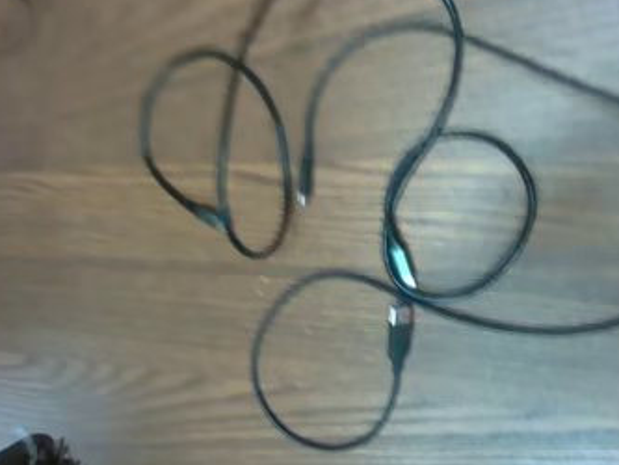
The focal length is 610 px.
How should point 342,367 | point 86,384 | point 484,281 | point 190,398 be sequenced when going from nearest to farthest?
point 484,281 < point 342,367 < point 190,398 < point 86,384

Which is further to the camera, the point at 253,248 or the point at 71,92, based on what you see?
the point at 71,92

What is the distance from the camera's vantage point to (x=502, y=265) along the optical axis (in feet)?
1.217

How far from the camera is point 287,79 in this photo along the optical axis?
41.5 cm

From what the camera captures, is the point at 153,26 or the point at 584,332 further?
the point at 153,26

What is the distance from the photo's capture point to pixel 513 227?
36.5 cm

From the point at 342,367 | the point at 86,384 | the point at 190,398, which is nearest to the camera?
the point at 342,367

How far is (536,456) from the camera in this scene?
378 millimetres

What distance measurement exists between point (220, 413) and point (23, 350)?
205mm

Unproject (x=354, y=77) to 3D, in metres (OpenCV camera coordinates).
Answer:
(0.030, -0.101, 0.395)

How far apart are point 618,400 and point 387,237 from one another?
17.6cm

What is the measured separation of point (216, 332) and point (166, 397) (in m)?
0.079

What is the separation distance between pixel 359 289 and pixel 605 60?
8.18 inches

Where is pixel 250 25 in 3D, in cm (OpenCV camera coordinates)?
(-4.0, -14.2, 42.1)

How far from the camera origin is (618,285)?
0.344 meters

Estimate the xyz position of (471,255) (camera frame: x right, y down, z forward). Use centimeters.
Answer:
(10.4, 1.5, 37.9)

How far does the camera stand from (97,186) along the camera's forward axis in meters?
0.495

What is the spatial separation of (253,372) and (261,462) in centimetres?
7.3

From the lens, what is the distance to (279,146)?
1.390 ft

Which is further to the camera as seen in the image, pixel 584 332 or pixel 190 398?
pixel 190 398

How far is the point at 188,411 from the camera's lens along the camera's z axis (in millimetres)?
490

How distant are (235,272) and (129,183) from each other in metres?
0.112

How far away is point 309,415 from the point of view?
44.4 centimetres
